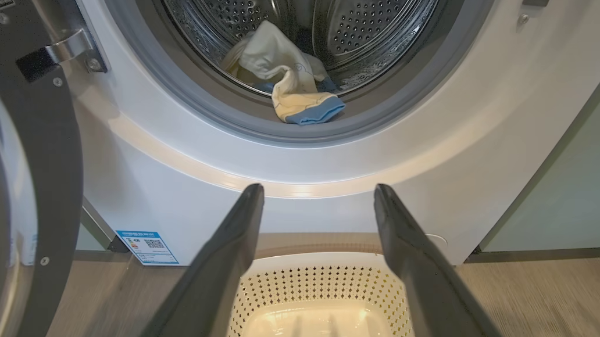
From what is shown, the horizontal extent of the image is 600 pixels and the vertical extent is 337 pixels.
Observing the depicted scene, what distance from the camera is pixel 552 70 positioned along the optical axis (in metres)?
0.233

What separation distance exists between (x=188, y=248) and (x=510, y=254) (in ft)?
2.058

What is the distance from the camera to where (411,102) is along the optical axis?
286 mm

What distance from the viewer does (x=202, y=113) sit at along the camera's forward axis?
31.4cm

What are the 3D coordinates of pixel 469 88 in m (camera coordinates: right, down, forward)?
(0.173, -0.081, 0.272)

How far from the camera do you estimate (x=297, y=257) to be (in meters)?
0.433

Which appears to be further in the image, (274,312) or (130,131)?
(274,312)

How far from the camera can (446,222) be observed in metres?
0.413

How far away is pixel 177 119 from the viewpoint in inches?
12.56

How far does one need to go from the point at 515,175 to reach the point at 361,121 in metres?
0.213

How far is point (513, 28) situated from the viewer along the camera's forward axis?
0.741 feet

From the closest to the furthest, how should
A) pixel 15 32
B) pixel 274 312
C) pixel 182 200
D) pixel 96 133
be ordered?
pixel 15 32 → pixel 96 133 → pixel 182 200 → pixel 274 312

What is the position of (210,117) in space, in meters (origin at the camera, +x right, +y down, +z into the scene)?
(-0.098, -0.056, 0.317)

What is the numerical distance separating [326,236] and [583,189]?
0.369 m

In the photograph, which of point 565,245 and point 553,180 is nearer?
point 553,180

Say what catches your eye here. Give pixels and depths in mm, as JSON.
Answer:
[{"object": "clothes", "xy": [293, 83], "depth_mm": 383}]

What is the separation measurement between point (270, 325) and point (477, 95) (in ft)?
1.517

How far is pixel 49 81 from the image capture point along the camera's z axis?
0.759ft
